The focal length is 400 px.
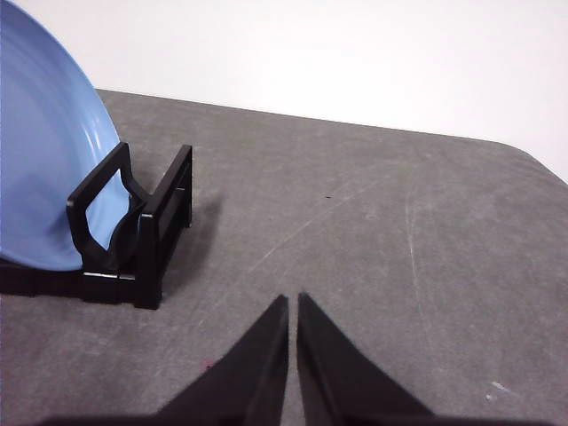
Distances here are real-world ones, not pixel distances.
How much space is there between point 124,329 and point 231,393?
221mm

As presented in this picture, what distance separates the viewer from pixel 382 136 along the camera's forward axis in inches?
26.59

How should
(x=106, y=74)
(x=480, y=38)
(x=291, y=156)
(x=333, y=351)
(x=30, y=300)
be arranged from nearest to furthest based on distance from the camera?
1. (x=333, y=351)
2. (x=30, y=300)
3. (x=291, y=156)
4. (x=480, y=38)
5. (x=106, y=74)

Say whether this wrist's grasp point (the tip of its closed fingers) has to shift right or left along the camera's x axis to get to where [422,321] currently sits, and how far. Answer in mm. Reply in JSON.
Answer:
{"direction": "right", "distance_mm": 99}

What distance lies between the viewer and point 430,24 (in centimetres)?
62.9

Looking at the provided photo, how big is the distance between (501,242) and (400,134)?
0.321 m

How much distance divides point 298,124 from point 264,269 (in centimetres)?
39.0

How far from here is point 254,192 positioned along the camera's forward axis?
44.7cm

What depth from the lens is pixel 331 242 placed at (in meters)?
0.382

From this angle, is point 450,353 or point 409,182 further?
point 409,182

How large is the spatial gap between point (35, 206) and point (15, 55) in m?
0.117

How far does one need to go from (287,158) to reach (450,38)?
34.2 centimetres

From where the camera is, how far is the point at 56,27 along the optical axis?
0.646 m

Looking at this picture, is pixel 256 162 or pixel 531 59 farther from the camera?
pixel 531 59

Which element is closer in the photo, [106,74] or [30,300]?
[30,300]

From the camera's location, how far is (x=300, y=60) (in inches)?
26.01

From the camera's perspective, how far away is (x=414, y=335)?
29.5cm

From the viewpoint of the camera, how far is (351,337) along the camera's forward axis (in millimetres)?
284

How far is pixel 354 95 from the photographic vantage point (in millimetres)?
686

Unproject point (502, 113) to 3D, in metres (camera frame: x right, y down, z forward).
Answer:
(0.366, -0.171, 0.695)

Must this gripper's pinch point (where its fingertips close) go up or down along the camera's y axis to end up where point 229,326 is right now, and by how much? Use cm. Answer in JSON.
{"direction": "down", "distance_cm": 5.0}

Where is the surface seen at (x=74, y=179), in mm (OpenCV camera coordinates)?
(-183, -27, 341)

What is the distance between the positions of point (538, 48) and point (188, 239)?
63.3 cm

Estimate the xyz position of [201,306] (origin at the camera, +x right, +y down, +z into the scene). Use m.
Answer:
(-0.065, 0.069, 0.291)

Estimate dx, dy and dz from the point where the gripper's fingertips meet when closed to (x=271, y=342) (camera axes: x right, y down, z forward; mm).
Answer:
(-5, 0, -33)

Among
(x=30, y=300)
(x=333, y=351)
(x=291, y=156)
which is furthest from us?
(x=291, y=156)

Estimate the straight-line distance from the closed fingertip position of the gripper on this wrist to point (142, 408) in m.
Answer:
0.149
